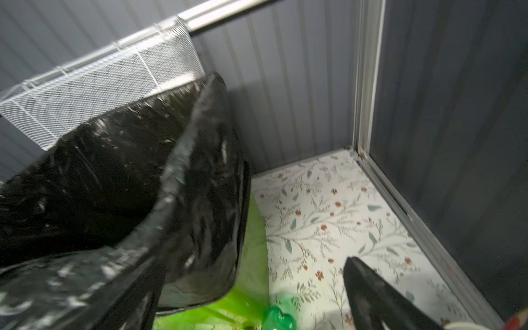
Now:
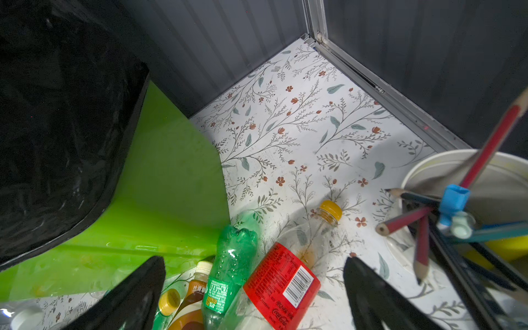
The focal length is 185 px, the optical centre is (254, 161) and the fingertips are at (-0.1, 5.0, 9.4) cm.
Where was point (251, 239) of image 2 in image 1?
[293, 327]
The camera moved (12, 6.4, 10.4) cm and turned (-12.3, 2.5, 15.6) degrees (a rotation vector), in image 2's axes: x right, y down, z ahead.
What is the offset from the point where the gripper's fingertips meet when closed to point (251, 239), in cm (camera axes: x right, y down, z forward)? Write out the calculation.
In image 1: (293, 327)
Lens distortion: small
Without the rotation = (293, 327) rotated by (12.3, -2.5, -15.6) degrees = (312, 253)
Disparity in x = 312 − 251 = 61 px
Pixels from centre = 312 − 254 = 58 px
Depth = (focal length × move right − pixels from centre × move ahead) ÷ disparity = (185 × 12 − 58 × 10.4) ÷ 61 = (2220 − 603.2) ÷ 61 = 1616.8 ÷ 61 = 26.5 cm
Right of the camera ≈ -0.5 cm
Down from the camera ≈ 10.6 cm
From the fingertips = (right, down, depth) − fingertips = (-0.5, 10.6, 26.5) − (-0.1, 5.0, 9.4) = (-0.4, 5.6, 17.1) cm
Would the fingertips close on that exact spot? no
